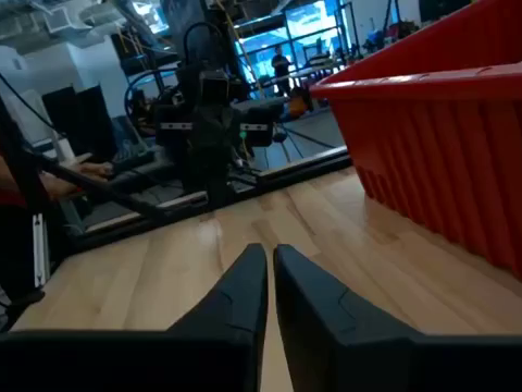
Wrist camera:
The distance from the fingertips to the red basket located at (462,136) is 26.5 cm.
